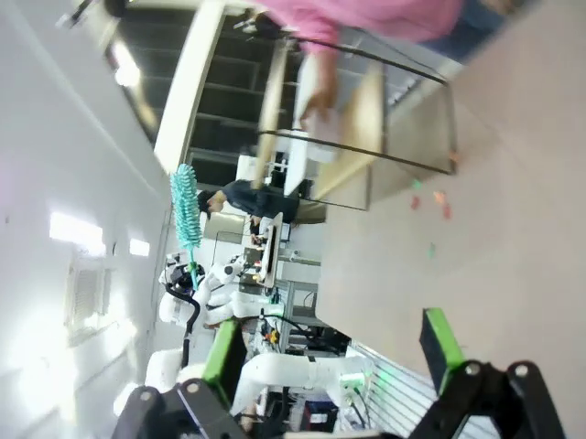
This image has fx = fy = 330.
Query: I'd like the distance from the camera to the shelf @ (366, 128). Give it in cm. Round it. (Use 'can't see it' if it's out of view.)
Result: The range from the camera to the shelf @ (366, 128) is 57 cm.
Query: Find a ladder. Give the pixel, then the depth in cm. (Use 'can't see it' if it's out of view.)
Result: can't see it
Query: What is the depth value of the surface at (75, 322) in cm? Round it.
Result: Looking through the camera, the surface at (75, 322) is about 264 cm away.
